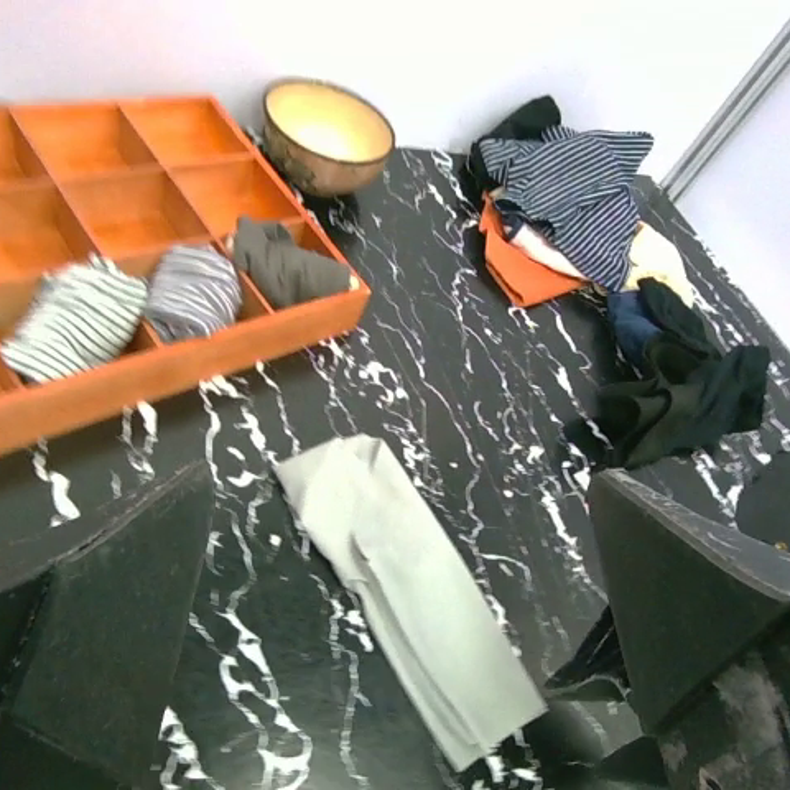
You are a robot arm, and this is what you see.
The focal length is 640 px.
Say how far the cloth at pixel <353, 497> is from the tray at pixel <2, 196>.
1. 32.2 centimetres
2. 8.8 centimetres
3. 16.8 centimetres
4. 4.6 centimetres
1. 32.2 centimetres

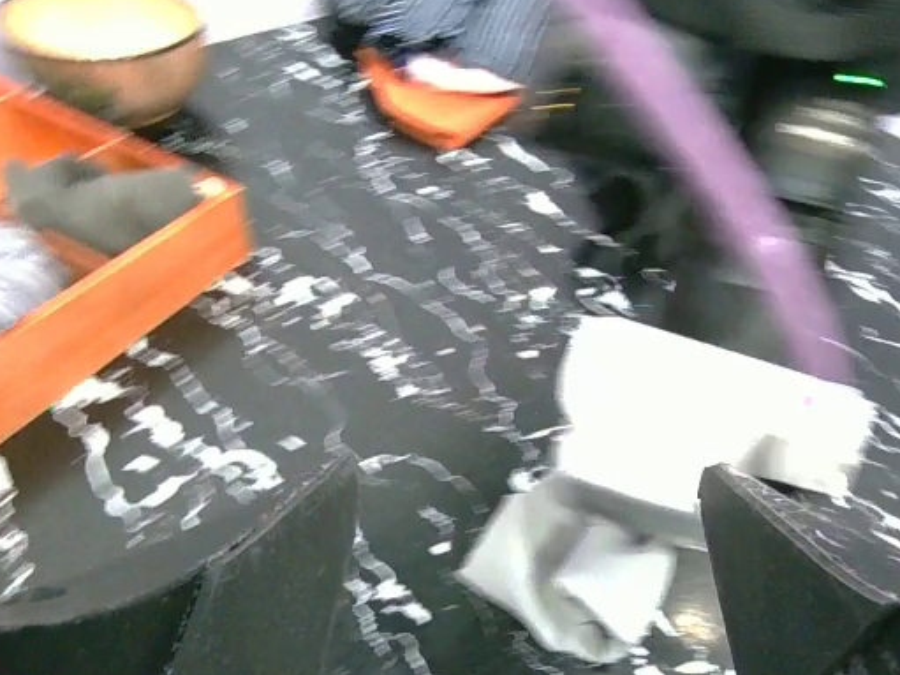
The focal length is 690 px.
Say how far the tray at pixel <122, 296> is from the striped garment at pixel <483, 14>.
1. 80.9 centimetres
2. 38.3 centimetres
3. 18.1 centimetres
2. 38.3 centimetres

